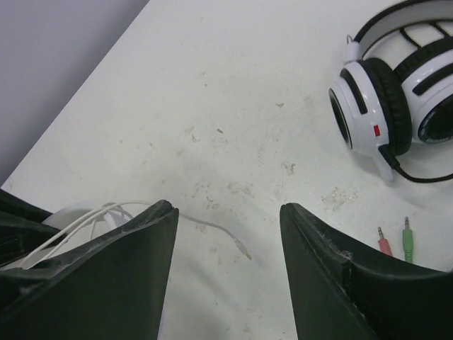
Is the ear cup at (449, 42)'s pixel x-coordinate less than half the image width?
No.
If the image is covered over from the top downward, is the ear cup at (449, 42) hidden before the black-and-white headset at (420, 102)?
Yes.
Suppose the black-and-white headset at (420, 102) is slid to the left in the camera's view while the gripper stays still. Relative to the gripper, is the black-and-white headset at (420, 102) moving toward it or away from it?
Toward it.
